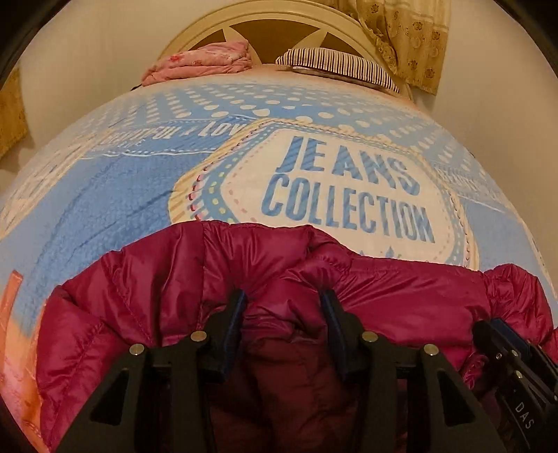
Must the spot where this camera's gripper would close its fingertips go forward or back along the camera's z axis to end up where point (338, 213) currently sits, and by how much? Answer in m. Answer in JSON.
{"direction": "forward", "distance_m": 0.047}

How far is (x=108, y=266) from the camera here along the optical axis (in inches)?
3.38

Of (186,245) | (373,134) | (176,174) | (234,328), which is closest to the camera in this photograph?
(234,328)

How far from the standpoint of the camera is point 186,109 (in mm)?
343

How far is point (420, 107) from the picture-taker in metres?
1.111

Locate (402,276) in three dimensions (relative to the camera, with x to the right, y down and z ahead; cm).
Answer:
(7.6, 2.3, 11.9)

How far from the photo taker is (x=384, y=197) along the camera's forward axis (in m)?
0.200

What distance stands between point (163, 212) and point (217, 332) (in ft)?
0.406

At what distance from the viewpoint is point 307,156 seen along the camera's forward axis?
0.231 metres

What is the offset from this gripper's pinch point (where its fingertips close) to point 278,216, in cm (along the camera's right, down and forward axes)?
(-0.2, -5.2, 3.7)

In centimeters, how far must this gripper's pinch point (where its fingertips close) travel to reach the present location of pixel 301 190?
10.0

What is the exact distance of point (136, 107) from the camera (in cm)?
40.9

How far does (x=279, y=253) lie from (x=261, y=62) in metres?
1.473

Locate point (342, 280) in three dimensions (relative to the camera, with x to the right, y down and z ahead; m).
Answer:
(0.035, 0.023, 0.117)

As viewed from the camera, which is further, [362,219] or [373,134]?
[373,134]

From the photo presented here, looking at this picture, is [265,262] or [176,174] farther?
[176,174]

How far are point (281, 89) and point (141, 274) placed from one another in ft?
1.925

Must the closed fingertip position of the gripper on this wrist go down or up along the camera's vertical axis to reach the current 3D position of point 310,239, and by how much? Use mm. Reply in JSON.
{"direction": "up", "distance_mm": 35}

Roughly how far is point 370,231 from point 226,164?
151mm

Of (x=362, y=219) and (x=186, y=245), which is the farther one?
(x=362, y=219)

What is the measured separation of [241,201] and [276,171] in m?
0.055

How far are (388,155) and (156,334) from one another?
13.07 inches

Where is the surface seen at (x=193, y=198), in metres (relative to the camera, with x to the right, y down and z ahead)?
(-0.075, -0.035, 0.170)

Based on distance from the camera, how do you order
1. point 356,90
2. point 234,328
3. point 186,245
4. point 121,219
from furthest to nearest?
1. point 356,90
2. point 121,219
3. point 186,245
4. point 234,328

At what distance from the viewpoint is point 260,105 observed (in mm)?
358

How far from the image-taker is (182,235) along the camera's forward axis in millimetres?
108

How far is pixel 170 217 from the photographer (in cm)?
15.5
